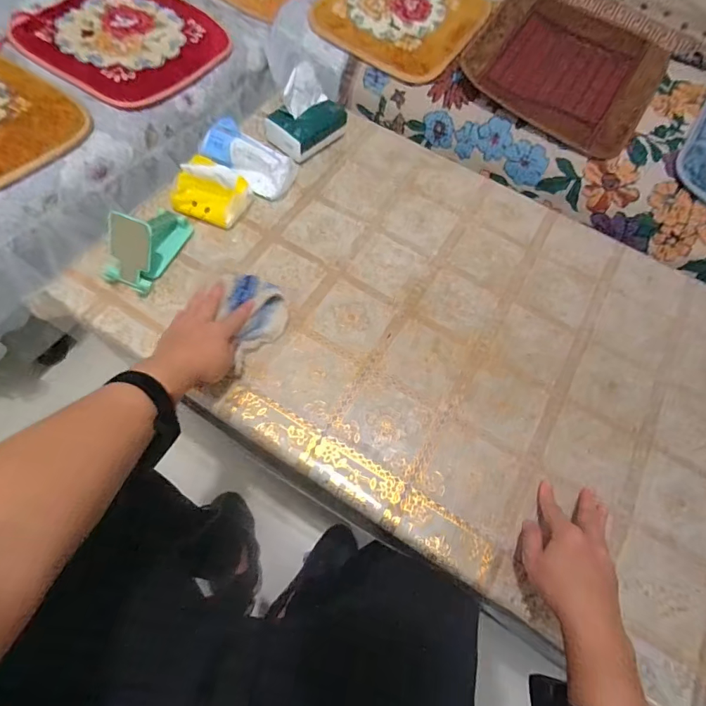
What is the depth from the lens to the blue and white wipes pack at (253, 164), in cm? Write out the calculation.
Opposite edges: (207, 132), (289, 188)
Real span across the view ≈ 16.2 cm
Span in the image = sqrt((289 - 207)^2 + (188 - 132)^2) = 99 px
Focal length ≈ 420 px
Depth = focal length * real span / span in the image = 420 * 16.2 / 99 = 68.7 cm
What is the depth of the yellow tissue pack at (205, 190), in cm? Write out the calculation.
Opposite edges: (177, 173), (249, 204)
Real span across the view ≈ 12.2 cm
Span in the image = sqrt((249 - 177)^2 + (204 - 173)^2) = 78 px
Depth = focal length * real span / span in the image = 420 * 12.2 / 78 = 65.7 cm
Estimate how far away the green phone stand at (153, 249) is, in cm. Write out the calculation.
Opposite edges: (108, 233), (193, 233)
Real span across the view ≈ 12.0 cm
Span in the image = 193 - 108 = 85 px
Depth = focal length * real span / span in the image = 420 * 12.0 / 85 = 59.3 cm
